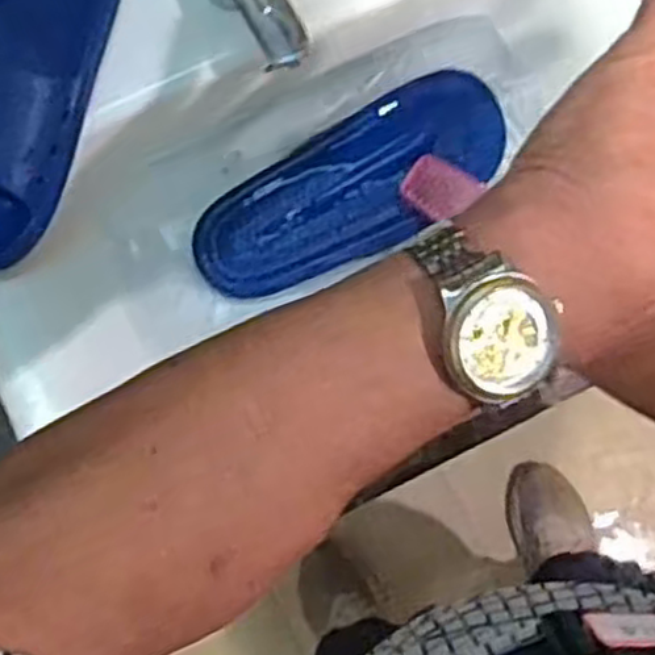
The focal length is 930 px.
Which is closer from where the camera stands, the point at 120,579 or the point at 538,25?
the point at 120,579

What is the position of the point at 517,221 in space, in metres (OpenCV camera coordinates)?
(0.062, -0.035, 0.301)

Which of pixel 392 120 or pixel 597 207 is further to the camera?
pixel 392 120

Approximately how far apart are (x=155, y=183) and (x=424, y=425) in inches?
19.49

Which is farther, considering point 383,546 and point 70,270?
point 383,546

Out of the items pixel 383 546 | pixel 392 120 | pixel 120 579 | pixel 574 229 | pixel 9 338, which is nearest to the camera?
pixel 120 579

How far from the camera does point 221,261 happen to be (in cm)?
72.1

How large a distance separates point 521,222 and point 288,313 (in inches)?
3.21

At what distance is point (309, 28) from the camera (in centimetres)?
71.3

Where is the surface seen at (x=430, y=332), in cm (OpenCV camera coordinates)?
(3.2, 0.1, 28.7)

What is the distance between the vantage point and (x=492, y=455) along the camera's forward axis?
1392 millimetres

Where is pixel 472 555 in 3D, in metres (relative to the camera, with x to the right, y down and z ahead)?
(0.215, 0.335, 1.387)

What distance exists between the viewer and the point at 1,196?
0.625m

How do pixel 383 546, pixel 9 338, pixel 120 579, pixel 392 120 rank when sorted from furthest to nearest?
pixel 383 546 > pixel 392 120 > pixel 9 338 > pixel 120 579

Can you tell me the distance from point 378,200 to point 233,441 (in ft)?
1.562

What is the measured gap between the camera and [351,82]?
77.1 centimetres

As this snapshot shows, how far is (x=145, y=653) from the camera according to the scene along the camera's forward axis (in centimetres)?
27.2

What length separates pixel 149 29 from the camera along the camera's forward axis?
2.263 feet

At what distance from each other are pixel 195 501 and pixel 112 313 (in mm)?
459

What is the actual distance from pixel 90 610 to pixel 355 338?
106mm

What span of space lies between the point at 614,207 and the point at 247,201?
0.456 m

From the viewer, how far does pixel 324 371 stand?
11.10 inches

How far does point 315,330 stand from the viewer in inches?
11.35
